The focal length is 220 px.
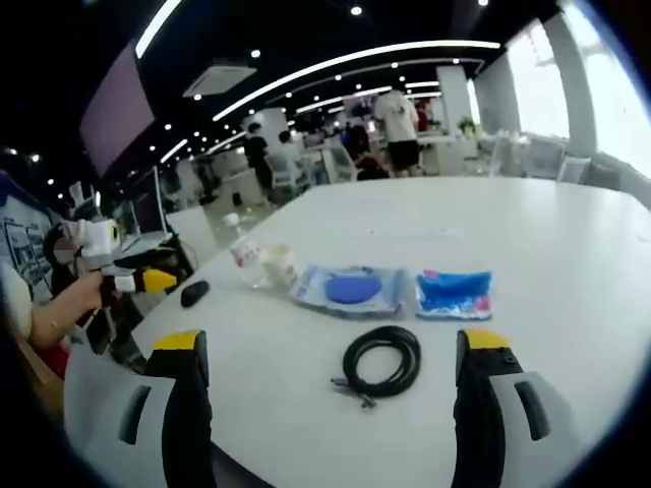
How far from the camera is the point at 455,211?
578 millimetres

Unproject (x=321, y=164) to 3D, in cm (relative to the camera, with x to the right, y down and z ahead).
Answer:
(-13.5, -129.2, 354.0)

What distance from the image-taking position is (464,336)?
0.280 feet

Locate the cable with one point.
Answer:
(382, 361)

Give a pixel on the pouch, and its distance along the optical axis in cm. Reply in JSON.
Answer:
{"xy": [349, 288], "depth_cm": 38.8}

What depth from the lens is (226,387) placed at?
243mm

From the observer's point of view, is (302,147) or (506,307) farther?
(302,147)

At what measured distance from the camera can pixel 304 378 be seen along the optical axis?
25.1 centimetres

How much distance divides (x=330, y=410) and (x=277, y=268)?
0.905 feet

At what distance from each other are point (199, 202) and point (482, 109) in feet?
22.936

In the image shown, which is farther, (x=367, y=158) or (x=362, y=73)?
(x=362, y=73)

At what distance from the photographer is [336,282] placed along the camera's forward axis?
414 millimetres

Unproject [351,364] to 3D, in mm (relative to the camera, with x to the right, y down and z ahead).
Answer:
(28, 165, 250)

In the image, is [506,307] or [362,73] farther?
[362,73]

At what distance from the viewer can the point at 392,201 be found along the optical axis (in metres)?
0.758

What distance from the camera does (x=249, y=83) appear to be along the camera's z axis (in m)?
3.297

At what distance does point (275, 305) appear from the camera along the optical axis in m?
0.406

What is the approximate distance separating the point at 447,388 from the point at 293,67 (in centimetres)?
469.6

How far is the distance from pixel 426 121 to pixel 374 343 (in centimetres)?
544.7
